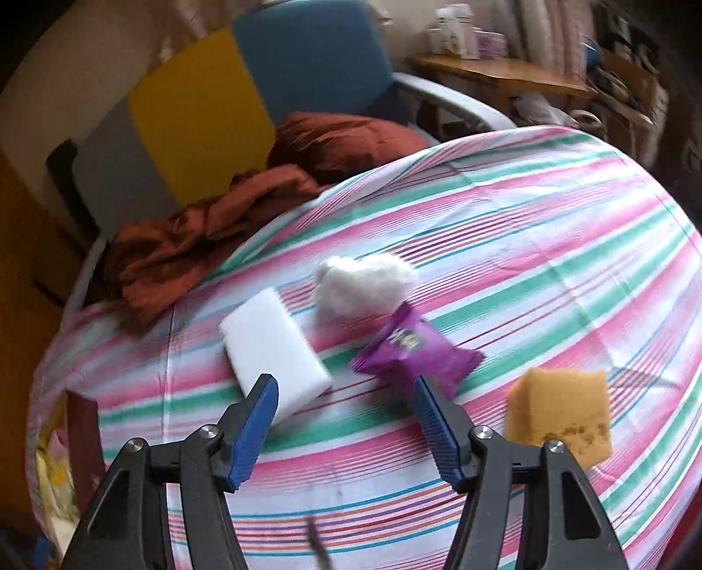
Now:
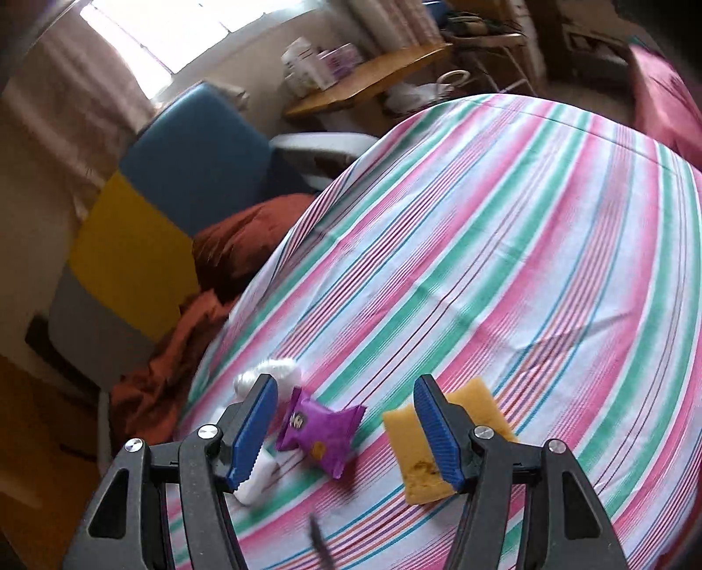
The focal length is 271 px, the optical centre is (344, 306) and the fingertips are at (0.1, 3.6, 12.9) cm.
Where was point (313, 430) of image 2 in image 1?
[429, 358]
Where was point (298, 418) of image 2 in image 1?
[410, 338]
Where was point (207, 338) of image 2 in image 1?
[282, 207]
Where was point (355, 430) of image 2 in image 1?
[465, 376]
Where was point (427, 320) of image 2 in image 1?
[553, 300]
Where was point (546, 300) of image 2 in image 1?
[638, 340]
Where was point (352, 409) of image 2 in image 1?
[472, 352]
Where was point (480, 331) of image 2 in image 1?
[593, 335]
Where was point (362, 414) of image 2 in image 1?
[479, 361]
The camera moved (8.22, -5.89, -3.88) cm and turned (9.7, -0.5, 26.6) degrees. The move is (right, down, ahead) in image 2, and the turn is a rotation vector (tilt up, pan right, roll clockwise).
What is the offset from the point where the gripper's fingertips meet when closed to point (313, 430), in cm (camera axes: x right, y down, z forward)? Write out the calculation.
In image 1: (429, 358)
Lens distortion: small
Corrected for the turn = (429, 358) rotated by (-9.7, 0.5, -26.6) degrees = (460, 359)
Shift in x = 460 - 313 = 147 px
Pixels from centre = 460 - 344 = 116 px
Depth = (focal length * move right - pixels from centre * move ahead) / shift = (271 * 8.22 - 116 * (-3.88)) / 147 = (2227.62 - (-450.08)) / 147 = 2677.7 / 147 = 18.2 cm
Right of the camera: about -2.3 cm
Down from the camera: about 9.1 cm
From the fingertips = (right, down, depth) - fingertips = (-2.3, 9.1, 18.2) - (0.1, 3.6, 12.9) = (-2.4, 5.5, 5.3) cm
Between the fingers? no
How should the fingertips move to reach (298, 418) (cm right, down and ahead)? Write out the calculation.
In image 1: (410, 338)
Lens distortion: small
Corrected for the turn = (410, 338) rotated by (-9.7, 0.5, -26.6) degrees = (432, 349)
Shift in x = 432 - 298 = 134 px
Pixels from centre = 432 - 344 = 88 px
Depth = (focal length * move right - pixels from centre * move ahead) / shift = (271 * 8.22 - 88 * (-3.88)) / 134 = (2227.62 - (-341.44)) / 134 = 2569.06 / 134 = 19.2 cm
Right of the camera: about -3.6 cm
Down from the camera: about 8.6 cm
From the fingertips = (right, down, depth) - fingertips = (-3.6, 8.6, 19.2) - (0.1, 3.6, 12.9) = (-3.7, 5.0, 6.3) cm
Between the fingers? no
